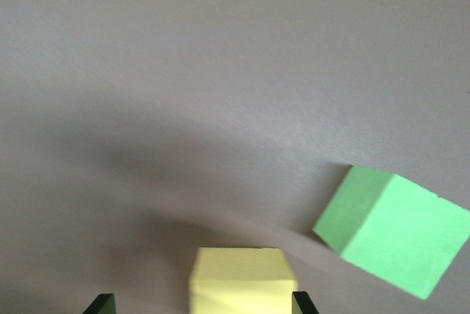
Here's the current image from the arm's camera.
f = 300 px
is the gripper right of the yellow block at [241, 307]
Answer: No.
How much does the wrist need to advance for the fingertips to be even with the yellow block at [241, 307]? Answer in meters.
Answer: Approximately 0.020 m.
